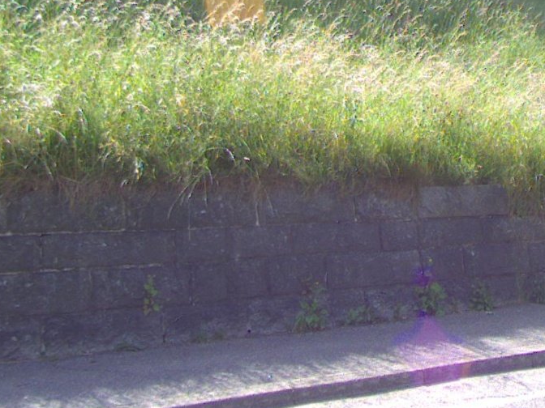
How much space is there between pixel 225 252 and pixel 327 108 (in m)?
1.80

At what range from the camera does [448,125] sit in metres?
8.25

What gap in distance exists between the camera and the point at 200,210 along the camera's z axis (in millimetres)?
6741

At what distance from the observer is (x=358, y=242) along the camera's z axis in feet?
23.9

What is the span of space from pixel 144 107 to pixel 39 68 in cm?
87

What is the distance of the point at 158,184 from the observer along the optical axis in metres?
6.63

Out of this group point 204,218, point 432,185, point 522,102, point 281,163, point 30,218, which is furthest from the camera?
point 522,102

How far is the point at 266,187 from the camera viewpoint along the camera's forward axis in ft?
22.9

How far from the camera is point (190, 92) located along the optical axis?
7.13 meters

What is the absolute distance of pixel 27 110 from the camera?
20.4ft

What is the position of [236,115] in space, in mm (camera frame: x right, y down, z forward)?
(-306, -766, 7205)

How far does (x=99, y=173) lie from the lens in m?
6.39

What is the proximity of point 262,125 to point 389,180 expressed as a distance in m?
1.30

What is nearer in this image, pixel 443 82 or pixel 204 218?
pixel 204 218

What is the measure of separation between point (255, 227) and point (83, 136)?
1.57m

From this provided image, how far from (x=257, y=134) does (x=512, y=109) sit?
9.85 feet

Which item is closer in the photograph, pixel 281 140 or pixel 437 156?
pixel 281 140

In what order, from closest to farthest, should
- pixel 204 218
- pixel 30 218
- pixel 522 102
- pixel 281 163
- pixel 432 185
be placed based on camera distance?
pixel 30 218 < pixel 204 218 < pixel 281 163 < pixel 432 185 < pixel 522 102

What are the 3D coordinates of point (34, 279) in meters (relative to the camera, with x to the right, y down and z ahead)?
(-1.72, 0.52, 6.14)

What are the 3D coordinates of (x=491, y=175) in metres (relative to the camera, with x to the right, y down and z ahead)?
(2.31, -0.29, 8.20)

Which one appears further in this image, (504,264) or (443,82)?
(443,82)

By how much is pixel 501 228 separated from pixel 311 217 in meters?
2.15

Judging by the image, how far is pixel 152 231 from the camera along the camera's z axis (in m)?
6.52
